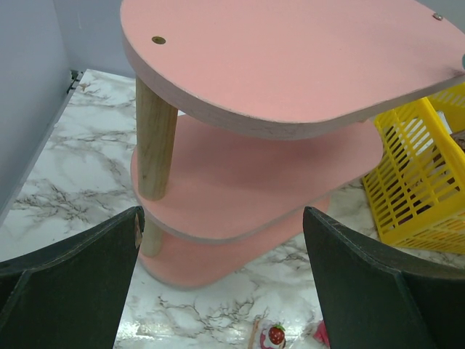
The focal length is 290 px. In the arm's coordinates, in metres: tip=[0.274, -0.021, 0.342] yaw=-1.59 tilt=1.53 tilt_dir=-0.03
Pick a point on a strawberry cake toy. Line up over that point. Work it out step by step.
Strawberry cake toy: pixel (269, 336)
Going straight down, the gripper lands at: (172, 327)
Offset right in the picture ≈ 0.124 m
Offset up in the picture ≈ -0.015 m
Picture right, in the arm's axes = (cos(yaw), sin(yaw)) = (cos(-1.59), sin(-1.59)) = (-0.019, -1.000)
Picture up, in the arm's axes = (-sin(yaw), cos(yaw)) = (1.000, -0.019)
Move = offset right × picture right + offset up × picture up = 0.124 × (-0.019, -1.000) + (-0.015) × (1.000, -0.019) = (-0.017, -0.124) m
New position = tip + move = (0.274, -0.021) + (-0.017, -0.124) = (0.257, -0.145) m
Distance to move = √((-0.017)² + (-0.124)²) = 0.125 m
Lined up before the move (within 0.02 m)? 0.125 ≥ 0.02, so no
